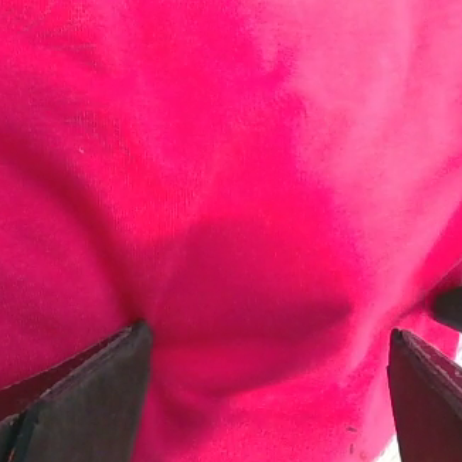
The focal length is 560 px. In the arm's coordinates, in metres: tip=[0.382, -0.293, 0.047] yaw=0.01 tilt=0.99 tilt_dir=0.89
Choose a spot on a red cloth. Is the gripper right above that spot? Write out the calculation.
Red cloth: pixel (211, 135)
Spot straight below the gripper: (246, 332)
Offset right in the picture ≈ -0.013 m
Offset up in the picture ≈ 0.053 m
Picture right, in the arm's axes = (cos(yaw), sin(yaw)) = (cos(0.01), sin(0.01)) = (1.000, 0.010)
Picture up, in the arm's axes = (-sin(yaw), cos(yaw)) = (-0.010, 1.000)
Move = offset right × picture right + offset up × picture up = -0.013 × (1.000, 0.010) + 0.053 × (-0.010, 1.000) = (-0.014, 0.053) m
New position = tip + move = (0.382, -0.293) + (-0.014, 0.053) = (0.368, -0.240) m
Distance to move = √((-0.014)² + 0.053²) = 0.055 m
Lined up (within 0.02 m)? 0.055 ≥ 0.02, so no
